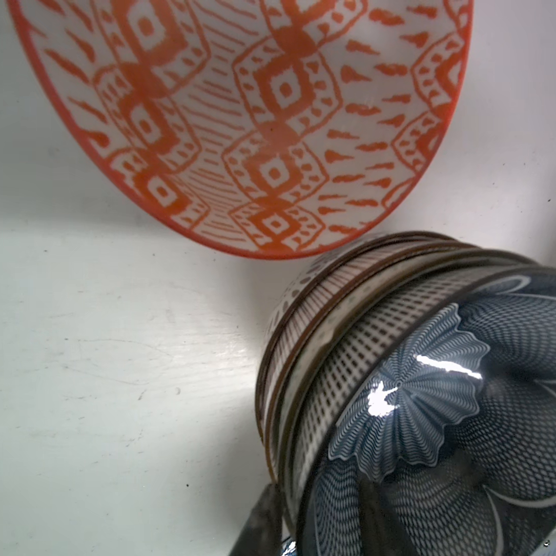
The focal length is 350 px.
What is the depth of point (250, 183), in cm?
13.1
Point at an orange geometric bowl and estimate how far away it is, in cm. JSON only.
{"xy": [261, 116], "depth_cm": 13.4}
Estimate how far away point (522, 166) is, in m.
0.205
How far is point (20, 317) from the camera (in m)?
0.136
